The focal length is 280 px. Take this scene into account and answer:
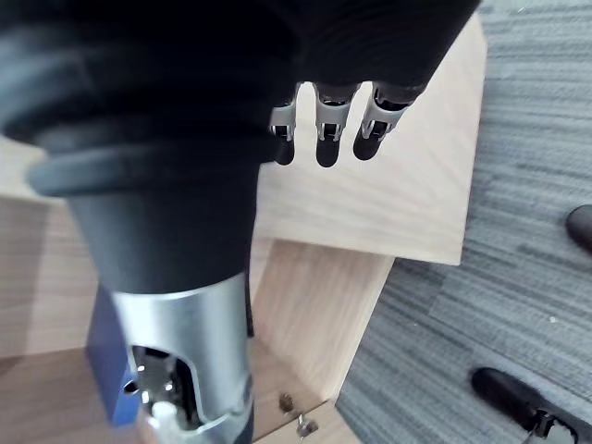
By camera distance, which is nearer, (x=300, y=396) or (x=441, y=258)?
(x=441, y=258)

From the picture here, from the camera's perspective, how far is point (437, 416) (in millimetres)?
587

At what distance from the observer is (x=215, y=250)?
0.064 m

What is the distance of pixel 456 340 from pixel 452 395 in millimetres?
111

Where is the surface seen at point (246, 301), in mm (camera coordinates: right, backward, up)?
(-11, -77, -19)

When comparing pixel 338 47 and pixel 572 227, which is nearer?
pixel 338 47

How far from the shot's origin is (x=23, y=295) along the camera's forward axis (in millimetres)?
516

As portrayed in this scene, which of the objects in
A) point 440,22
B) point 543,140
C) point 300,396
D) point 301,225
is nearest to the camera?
point 440,22

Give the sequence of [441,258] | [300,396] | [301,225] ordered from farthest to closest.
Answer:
[300,396], [441,258], [301,225]

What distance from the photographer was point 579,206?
0.474 m

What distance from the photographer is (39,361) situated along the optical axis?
1.717ft

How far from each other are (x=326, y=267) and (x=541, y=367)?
45.3 centimetres

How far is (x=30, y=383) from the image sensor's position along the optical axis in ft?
1.556

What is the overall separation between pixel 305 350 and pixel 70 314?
547mm

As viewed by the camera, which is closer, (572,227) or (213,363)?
(213,363)

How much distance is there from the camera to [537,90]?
0.528 metres

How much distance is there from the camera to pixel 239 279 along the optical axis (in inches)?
2.87

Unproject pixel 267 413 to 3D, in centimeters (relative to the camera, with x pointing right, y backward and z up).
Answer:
(-4.1, -59.2, -37.9)

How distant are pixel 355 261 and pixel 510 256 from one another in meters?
0.302

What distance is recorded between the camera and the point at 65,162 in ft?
0.169

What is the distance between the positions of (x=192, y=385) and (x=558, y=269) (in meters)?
0.655

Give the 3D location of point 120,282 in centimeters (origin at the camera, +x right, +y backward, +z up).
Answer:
(-3.6, -6.1, -1.1)

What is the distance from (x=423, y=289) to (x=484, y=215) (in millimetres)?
202
